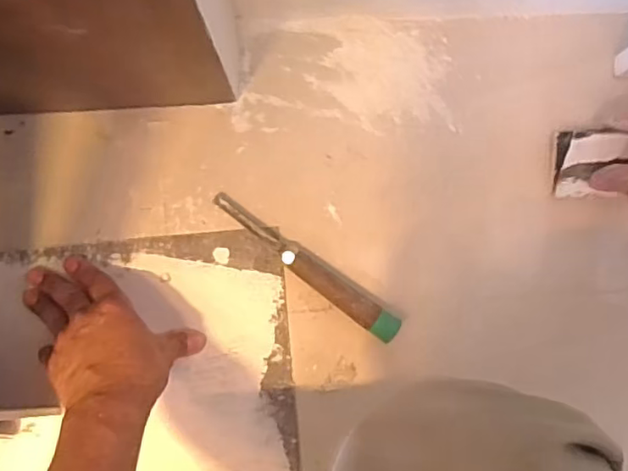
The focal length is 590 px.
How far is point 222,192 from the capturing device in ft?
1.756

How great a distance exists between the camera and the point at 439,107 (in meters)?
0.543

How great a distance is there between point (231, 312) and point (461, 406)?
1.102ft

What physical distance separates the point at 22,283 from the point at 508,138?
0.463m

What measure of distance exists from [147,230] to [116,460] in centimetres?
22.1

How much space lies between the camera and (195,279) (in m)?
0.535

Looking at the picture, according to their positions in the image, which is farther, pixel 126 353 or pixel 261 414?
pixel 261 414

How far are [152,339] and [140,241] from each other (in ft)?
0.365

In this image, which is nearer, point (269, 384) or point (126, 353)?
point (126, 353)

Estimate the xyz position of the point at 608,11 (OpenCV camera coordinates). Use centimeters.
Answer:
(26.9, -20.5, 53.8)

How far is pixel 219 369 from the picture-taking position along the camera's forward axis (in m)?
0.542

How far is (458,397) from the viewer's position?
23.8 centimetres

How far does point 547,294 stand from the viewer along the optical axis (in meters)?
0.570

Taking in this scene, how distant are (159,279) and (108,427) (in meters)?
0.172

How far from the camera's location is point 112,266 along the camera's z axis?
0.527m

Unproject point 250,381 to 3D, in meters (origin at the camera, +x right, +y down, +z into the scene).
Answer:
(-0.059, 0.135, 0.542)

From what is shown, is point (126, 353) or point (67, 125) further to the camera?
point (67, 125)

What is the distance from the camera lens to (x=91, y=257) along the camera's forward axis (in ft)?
1.731

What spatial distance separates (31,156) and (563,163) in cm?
47.5

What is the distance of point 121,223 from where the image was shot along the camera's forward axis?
20.99 inches

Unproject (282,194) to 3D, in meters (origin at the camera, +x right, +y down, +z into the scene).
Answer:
(-0.029, -0.038, 0.539)

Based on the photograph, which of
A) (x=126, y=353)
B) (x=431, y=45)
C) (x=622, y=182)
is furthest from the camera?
(x=431, y=45)

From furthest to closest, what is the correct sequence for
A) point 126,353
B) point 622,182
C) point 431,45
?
point 431,45, point 622,182, point 126,353
